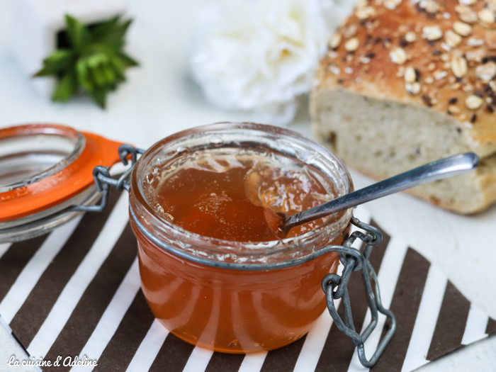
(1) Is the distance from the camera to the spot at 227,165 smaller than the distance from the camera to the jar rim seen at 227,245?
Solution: No.
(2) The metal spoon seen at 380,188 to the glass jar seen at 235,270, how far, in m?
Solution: I'd say 0.067 m.
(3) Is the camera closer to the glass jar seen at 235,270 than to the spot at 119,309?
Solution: Yes.
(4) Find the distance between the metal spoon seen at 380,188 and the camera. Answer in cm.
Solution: Its depth is about 28.7 cm.
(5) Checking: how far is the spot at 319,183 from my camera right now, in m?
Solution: The depth is 0.352 m.
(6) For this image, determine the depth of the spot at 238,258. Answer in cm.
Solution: About 29.6 cm.
